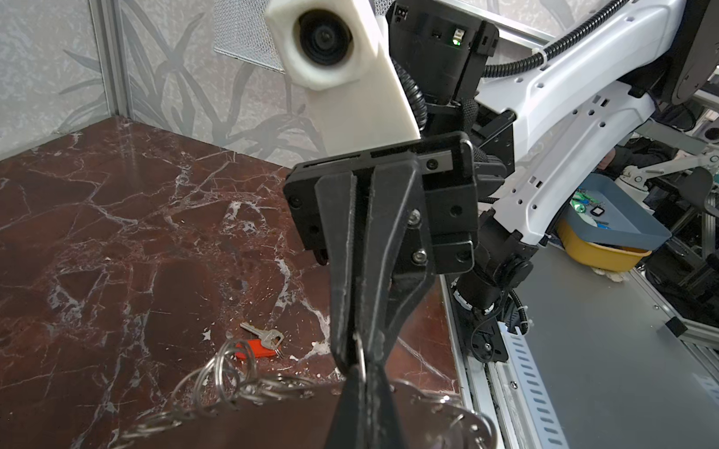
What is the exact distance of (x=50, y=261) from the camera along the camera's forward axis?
0.362 meters

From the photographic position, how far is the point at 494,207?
0.409m

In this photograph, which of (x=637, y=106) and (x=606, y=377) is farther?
(x=606, y=377)

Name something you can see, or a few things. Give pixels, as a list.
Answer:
- keyring (247, 390)

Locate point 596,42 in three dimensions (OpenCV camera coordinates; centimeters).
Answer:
(20.9, -15.0, 25.1)

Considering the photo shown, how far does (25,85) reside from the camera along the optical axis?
504mm

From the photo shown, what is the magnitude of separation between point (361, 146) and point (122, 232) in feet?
1.381

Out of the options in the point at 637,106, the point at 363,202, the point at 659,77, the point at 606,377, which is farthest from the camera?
the point at 606,377

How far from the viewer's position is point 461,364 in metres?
0.408

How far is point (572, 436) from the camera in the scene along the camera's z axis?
1.209 ft

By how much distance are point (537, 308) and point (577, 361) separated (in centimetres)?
9.3

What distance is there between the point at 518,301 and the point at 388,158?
48.5 centimetres

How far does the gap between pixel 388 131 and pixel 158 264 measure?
383 millimetres

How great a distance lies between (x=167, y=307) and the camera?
1.176 ft

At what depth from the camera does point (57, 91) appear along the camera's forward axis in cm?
55.6

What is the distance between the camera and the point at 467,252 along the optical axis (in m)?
0.161

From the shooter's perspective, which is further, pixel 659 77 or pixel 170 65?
pixel 170 65

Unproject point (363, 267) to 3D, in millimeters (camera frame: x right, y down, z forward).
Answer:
(2, 15, 112)
